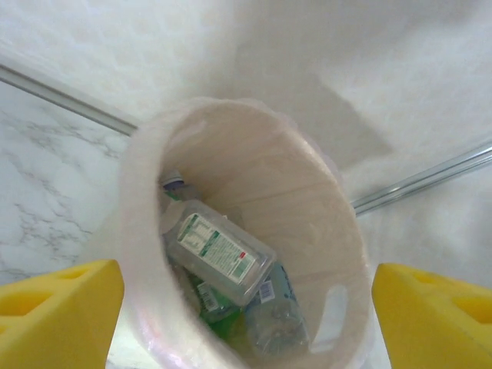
1. In the direction the fingers point, how far is the green label near x=198, y=236 ahead of the jaws? Use a full sentence.
In the gripper's forward direction, the gap from the tips to the green label near x=198, y=236 measures 0.146 m.
2. how much left or right till im lined up with the green label near x=198, y=236
Use a full sentence.
For the fingers to line up with the green label near x=198, y=236, the hand should shift 0.046 m left.
